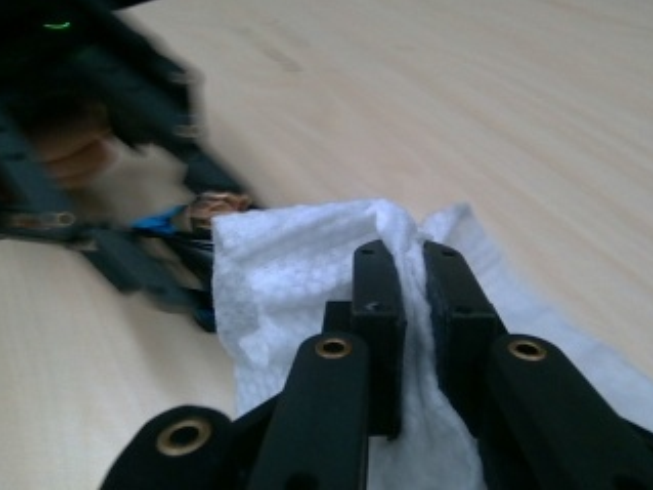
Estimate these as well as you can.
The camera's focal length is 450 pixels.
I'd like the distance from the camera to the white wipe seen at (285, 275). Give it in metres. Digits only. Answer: 0.116
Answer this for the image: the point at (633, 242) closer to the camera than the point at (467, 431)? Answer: no
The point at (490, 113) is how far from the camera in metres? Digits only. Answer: 0.271
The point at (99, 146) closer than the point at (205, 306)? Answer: no
